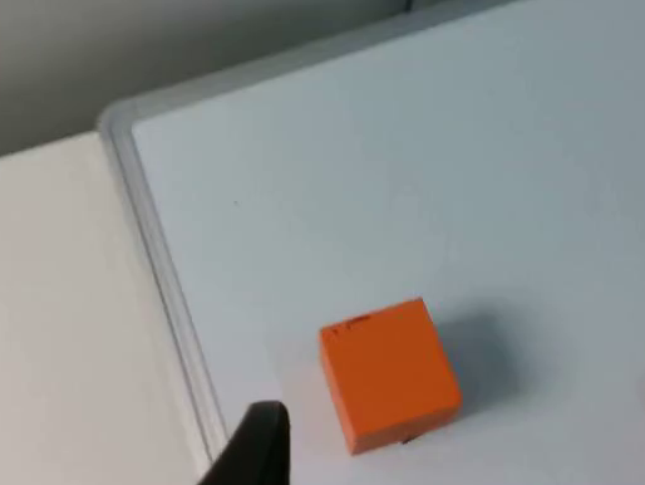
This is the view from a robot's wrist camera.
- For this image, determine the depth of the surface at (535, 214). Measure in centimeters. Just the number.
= 42.3
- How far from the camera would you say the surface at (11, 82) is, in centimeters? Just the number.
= 46.8
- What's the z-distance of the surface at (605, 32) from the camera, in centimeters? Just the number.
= 47.8
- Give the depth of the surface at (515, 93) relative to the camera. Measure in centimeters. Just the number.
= 45.9
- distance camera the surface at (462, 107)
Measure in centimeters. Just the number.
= 45.4
